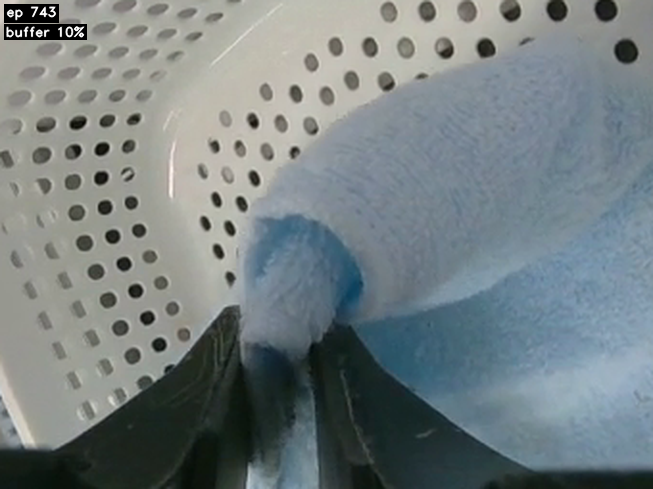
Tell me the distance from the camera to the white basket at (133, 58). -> 0.24 m.
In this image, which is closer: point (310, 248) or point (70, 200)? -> Point (310, 248).
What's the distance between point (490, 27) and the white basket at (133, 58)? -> 0.11 m.
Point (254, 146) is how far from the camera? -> 0.26 m.
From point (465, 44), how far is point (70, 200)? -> 0.15 m.
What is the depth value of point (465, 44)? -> 0.21 m.
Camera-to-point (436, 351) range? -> 0.22 m.
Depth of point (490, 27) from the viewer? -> 0.21 m.
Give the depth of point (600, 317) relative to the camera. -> 0.20 m.
